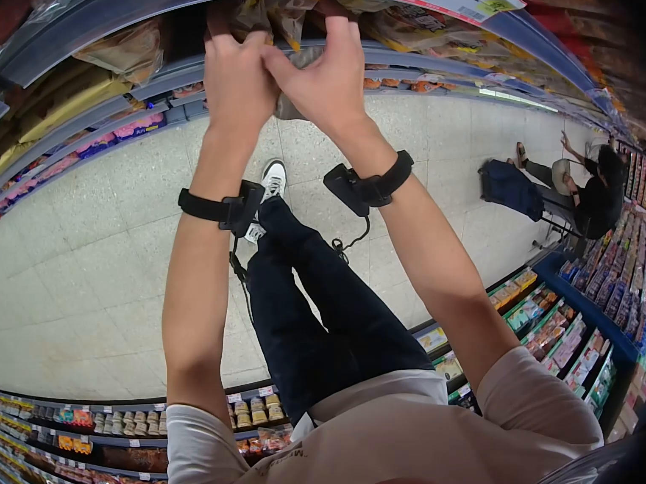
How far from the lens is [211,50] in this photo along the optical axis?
0.687 feet

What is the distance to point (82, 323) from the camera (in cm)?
96.2

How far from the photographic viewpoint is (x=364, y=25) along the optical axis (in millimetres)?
326

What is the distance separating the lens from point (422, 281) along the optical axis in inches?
12.04

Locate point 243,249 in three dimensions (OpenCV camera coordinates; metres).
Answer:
(-0.385, 0.035, 1.218)

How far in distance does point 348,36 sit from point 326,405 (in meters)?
0.570

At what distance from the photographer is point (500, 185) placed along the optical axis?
136.7cm

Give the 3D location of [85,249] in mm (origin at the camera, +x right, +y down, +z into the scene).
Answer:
(-1133, 37, 856)

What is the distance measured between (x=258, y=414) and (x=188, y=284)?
1624mm

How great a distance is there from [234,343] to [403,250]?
1.338 meters

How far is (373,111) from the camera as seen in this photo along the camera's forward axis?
111.3 cm

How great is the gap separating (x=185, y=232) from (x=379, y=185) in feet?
0.684

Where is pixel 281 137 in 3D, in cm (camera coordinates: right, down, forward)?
(-16.9, -44.4, 103.0)

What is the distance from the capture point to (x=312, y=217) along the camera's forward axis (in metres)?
1.237

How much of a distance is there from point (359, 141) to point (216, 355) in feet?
0.925

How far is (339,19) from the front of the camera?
18.1 cm

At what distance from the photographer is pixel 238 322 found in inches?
52.19

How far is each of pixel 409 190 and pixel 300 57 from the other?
181mm
